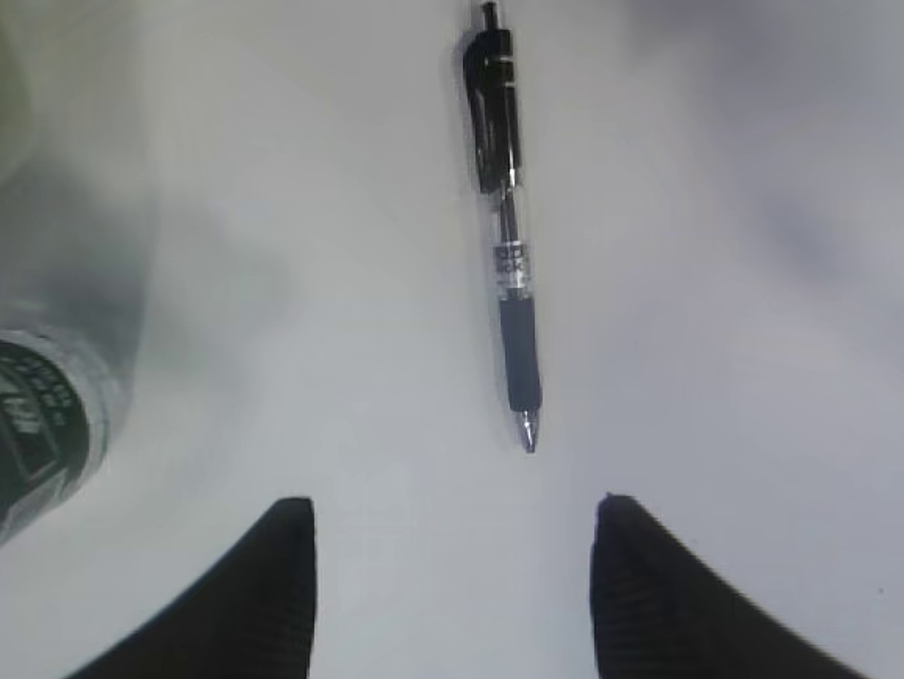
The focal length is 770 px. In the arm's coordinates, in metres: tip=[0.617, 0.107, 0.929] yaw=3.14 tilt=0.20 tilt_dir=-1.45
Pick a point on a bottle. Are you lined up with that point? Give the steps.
Bottle: pixel (16, 440)
Where the gripper would land: (456, 373)
Gap right in the image ≈ -0.114 m
Gap up in the image ≈ -0.006 m
Image right, in the arm's axes = (cos(yaw), sin(yaw)) = (cos(3.14), sin(3.14)) = (-1.000, 0.002)
Image up, in the arm's axes = (-sin(yaw), cos(yaw)) = (-0.002, -1.000)
Move = gap right × image right + gap up × image up = -0.114 × (-1.000, 0.002) + (-0.006) × (-0.002, -1.000) = (0.114, 0.006) m
Target = tip + move = (0.617, 0.107) + (0.114, 0.006) = (0.731, 0.113) m
Distance to move = √(0.114² + 0.006²) = 0.114 m
Lined up (within 0.02 m)? 0.114 ≥ 0.02, so no
